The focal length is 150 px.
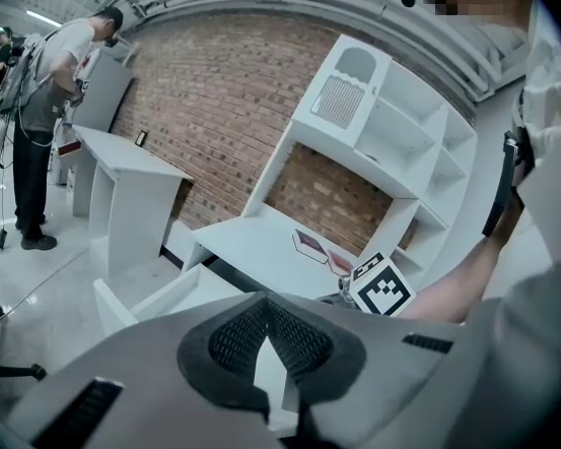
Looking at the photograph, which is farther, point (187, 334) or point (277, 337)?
point (277, 337)

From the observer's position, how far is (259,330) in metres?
0.090

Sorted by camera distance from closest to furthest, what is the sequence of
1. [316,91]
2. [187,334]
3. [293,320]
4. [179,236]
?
[187,334] < [293,320] < [316,91] < [179,236]

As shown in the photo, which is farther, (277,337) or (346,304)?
(346,304)

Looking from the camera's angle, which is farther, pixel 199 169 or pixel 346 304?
pixel 199 169

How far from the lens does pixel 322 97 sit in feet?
1.843

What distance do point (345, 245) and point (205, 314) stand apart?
1.031 metres

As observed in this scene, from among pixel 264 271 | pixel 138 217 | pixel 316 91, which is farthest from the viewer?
pixel 138 217

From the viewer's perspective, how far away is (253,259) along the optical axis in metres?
0.423

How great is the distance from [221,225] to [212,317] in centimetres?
47.8

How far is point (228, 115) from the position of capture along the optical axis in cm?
91.5

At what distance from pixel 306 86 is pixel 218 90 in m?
0.664

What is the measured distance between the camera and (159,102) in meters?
0.931

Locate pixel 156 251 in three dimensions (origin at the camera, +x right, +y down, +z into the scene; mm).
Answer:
(-968, 223, 984)

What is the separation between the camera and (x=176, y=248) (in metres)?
1.071

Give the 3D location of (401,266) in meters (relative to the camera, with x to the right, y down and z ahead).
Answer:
(0.768, 0.270, 0.839)

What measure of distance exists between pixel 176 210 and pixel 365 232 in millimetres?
1425

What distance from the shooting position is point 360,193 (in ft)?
3.002

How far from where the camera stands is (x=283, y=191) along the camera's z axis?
3.173 ft

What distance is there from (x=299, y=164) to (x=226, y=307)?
960mm

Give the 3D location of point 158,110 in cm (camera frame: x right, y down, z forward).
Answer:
(-110.2, -105.8, 94.7)

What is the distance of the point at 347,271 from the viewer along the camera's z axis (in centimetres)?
69.2

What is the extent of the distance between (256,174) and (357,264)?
2.797ft
